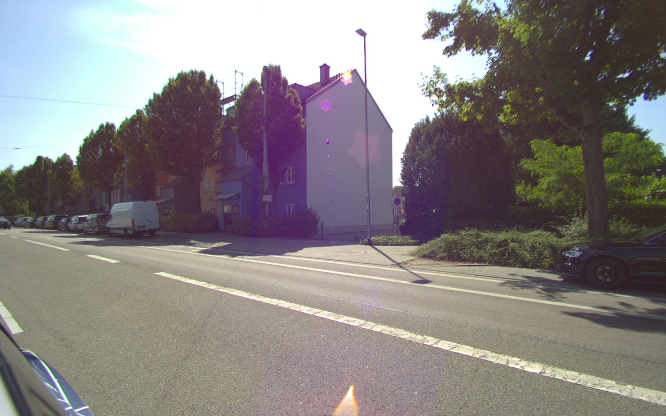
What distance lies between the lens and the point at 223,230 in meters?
27.1

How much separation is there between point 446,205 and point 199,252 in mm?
11259

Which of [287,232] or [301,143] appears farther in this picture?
[301,143]

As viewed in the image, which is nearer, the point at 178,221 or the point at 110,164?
the point at 178,221

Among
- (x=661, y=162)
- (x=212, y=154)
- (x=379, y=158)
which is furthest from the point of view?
(x=379, y=158)

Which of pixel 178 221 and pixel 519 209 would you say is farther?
pixel 178 221

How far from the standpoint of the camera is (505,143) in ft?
52.1

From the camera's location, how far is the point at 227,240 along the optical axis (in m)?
21.8

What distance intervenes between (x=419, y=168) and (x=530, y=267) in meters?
7.02

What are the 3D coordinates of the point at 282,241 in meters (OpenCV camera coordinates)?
(-2.75, 2.01, 20.87)

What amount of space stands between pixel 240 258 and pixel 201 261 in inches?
65.2

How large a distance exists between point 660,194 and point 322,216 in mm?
18341

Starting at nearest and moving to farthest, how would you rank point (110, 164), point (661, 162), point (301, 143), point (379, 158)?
point (661, 162) → point (301, 143) → point (379, 158) → point (110, 164)

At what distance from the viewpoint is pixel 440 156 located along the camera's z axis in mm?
15375

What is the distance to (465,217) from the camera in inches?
617

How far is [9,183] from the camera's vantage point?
233ft

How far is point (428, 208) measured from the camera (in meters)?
16.7

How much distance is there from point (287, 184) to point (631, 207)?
19.6 metres

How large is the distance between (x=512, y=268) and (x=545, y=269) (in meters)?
0.82

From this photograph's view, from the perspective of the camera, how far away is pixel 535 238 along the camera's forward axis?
10747mm

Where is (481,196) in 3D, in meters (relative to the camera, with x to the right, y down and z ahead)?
(6.67, -0.45, 14.95)

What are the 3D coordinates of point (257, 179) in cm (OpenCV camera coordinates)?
(-537, -203, 2652)

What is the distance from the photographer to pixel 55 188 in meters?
55.1
